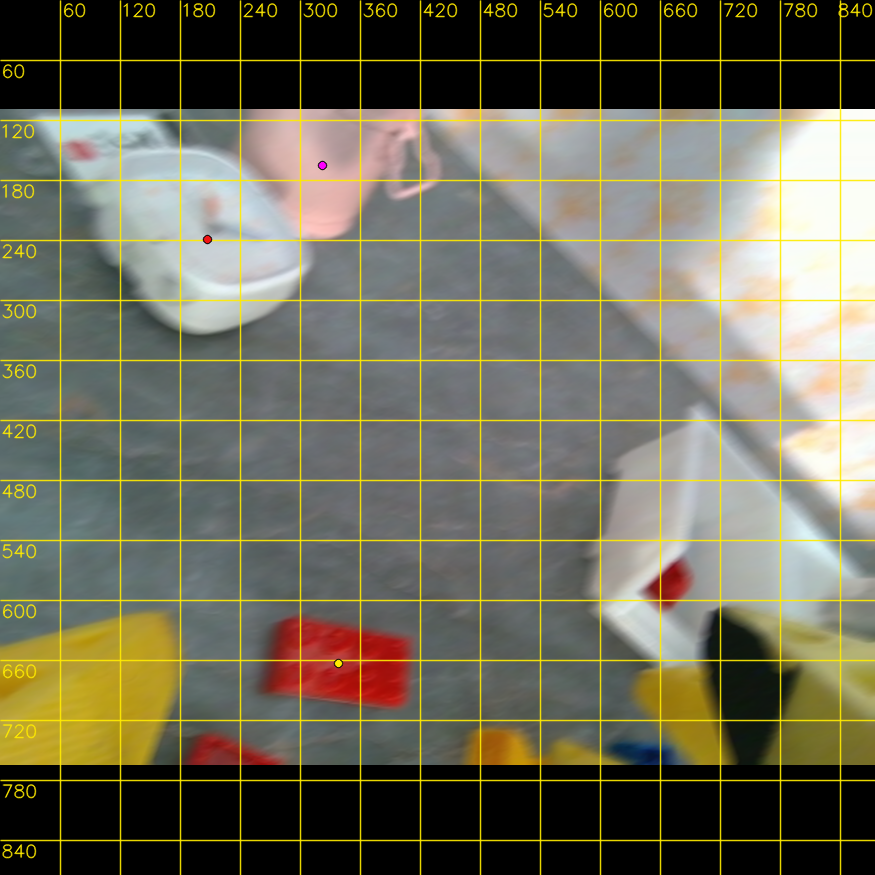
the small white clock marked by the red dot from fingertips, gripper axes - Left by 12 centimetres; up by 4 centimetres; forward by 22 centimetres
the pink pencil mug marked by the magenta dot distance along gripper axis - 29 centimetres
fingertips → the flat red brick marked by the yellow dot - 17 centimetres
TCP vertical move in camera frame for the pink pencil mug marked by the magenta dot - Up
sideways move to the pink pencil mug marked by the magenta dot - Left by 7 centimetres
